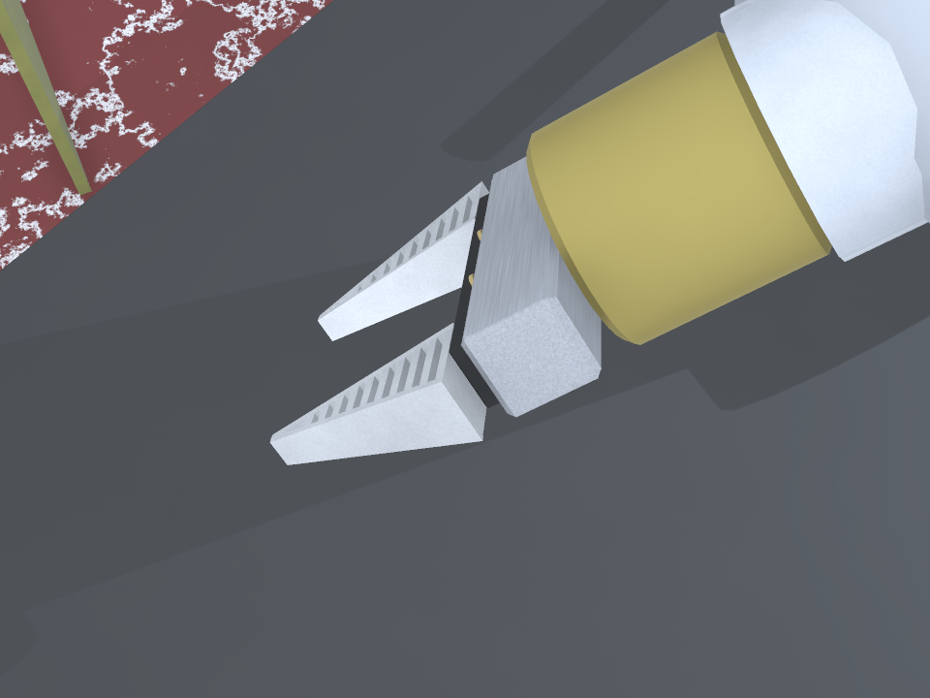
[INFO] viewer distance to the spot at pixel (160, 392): 79.4 cm
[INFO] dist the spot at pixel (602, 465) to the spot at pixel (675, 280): 39.4 cm
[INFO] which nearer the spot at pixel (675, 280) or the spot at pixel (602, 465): the spot at pixel (675, 280)
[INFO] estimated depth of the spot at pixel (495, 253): 41.6 cm
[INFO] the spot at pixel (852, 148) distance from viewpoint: 36.2 cm
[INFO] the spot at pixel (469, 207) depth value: 49.0 cm
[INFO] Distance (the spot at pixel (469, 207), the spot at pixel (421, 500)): 30.9 cm
